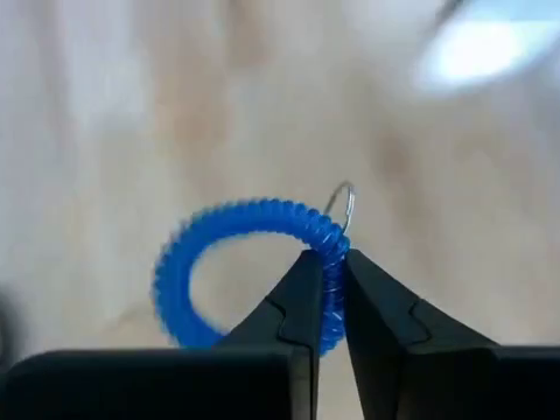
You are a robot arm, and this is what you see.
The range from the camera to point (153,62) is 9.1 inches.
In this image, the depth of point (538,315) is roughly 8.7 inches.
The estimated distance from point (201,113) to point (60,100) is 2.9 inches.
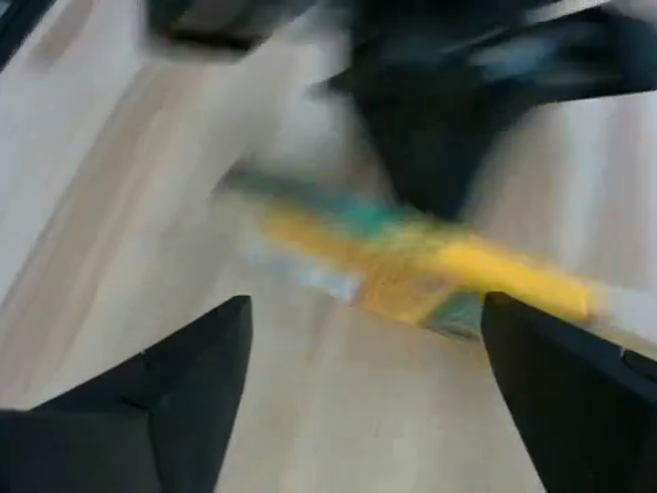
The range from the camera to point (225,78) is 8.4 inches.
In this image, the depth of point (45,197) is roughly 7.3 inches.
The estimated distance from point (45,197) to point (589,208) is 9.0 inches.
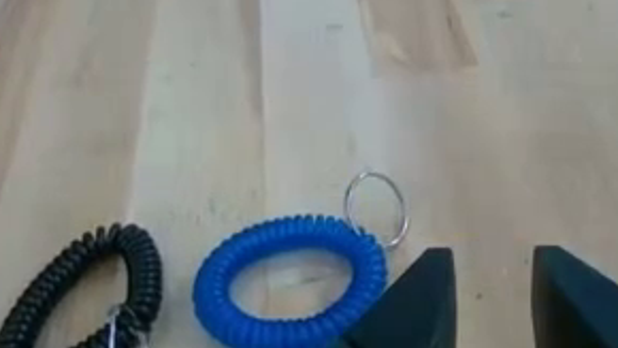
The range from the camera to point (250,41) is 12.0 inches.
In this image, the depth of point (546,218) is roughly 8.6 inches.
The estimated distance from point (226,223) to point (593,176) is 4.9 inches.
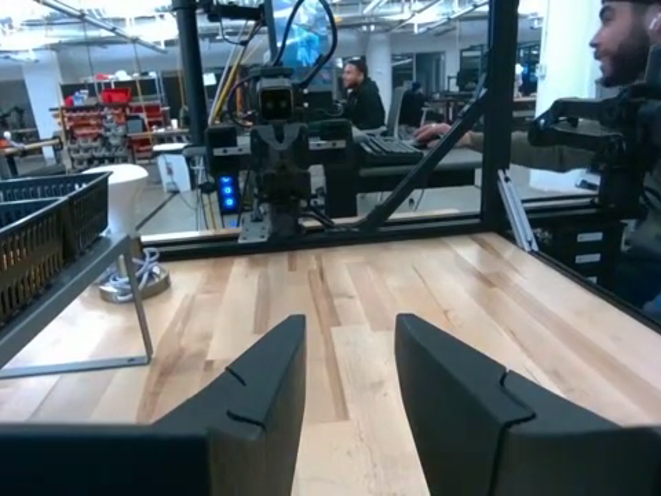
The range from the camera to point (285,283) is 25.0 inches.
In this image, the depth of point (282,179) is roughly 28.4 inches.
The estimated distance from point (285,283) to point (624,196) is 23.8 inches.
